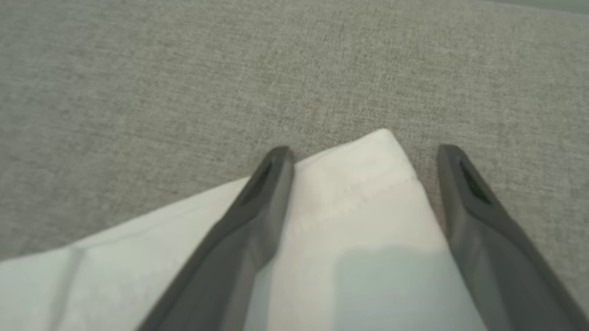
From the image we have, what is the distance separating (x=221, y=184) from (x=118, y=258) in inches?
1.10

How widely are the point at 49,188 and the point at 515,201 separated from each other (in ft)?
0.385

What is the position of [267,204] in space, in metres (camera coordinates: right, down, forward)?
(-0.006, 0.008, 0.084)

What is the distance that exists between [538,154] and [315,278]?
0.066 metres

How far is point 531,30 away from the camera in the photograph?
0.112m

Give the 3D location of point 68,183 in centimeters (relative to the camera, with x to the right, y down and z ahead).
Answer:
(-5.7, 0.4, 10.3)

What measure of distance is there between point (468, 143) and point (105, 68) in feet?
0.368

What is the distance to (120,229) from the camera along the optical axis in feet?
0.314

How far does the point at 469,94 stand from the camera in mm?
101

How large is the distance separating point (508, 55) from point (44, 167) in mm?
138

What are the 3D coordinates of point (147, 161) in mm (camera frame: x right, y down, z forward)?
(-38, -1, 104)

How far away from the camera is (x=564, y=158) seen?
0.089m

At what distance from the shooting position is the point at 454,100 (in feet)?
0.331

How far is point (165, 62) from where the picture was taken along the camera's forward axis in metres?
0.120

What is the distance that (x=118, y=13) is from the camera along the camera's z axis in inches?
5.24

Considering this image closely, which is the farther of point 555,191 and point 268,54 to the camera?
point 268,54

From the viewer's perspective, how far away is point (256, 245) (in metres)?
0.081

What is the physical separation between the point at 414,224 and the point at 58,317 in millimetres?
82

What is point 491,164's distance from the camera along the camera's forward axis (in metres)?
0.090

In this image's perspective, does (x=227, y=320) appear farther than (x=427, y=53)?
No
